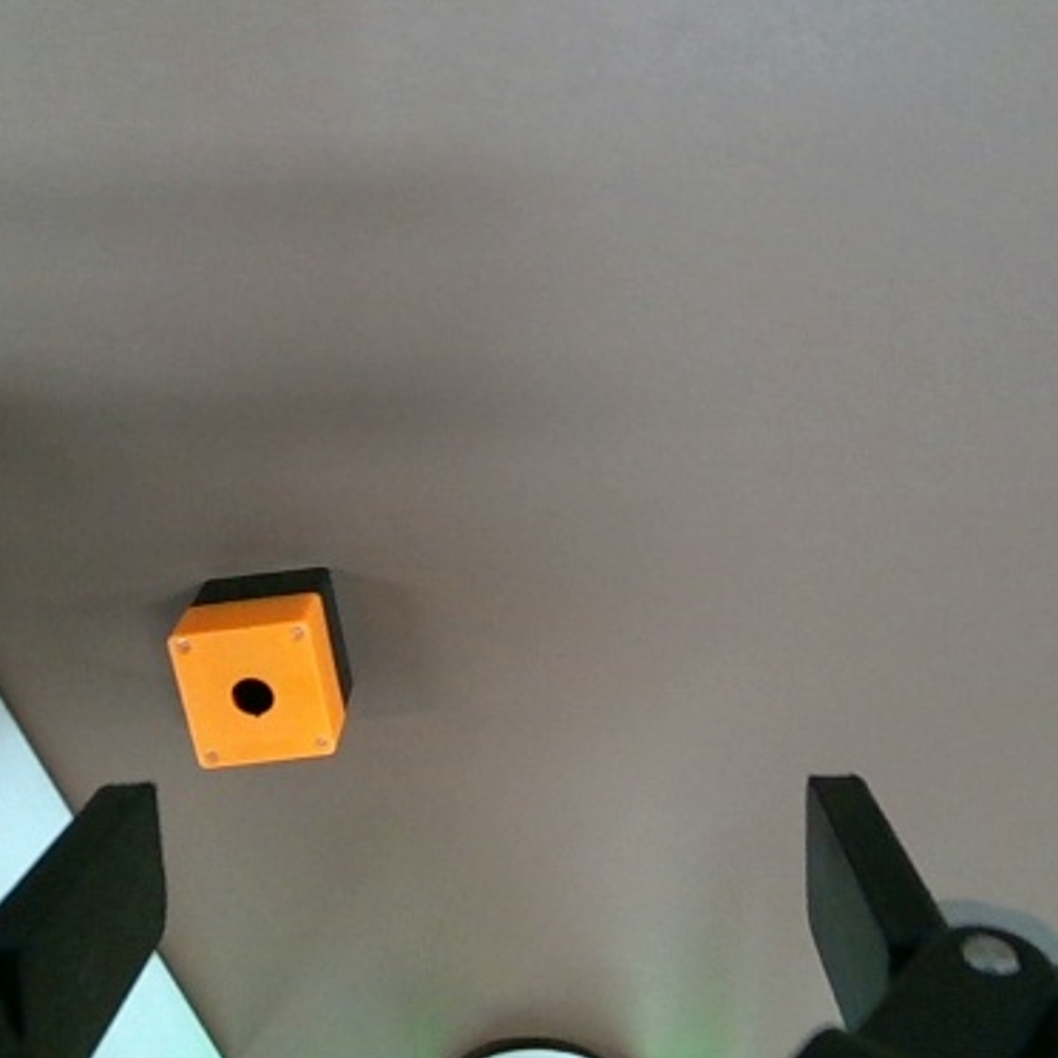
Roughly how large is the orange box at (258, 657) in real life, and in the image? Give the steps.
Actual span ~ 9.9 cm
Endpoints: (249, 575), (270, 761)
Apparent span = sqrt((270 - 249)**2 + (761 - 575)**2) = 187 px
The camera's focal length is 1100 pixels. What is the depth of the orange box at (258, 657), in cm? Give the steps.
Depth = focal length * actual span / apparent span = 1100 * 9.9 / 187 = 58.2 cm
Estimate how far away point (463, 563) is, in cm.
60.8
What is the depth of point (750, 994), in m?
0.704
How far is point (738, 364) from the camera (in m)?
0.577
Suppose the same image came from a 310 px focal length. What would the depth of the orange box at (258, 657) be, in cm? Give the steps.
Depth = focal length * actual span / apparent span = 310 * 9.9 / 187 = 16.4 cm
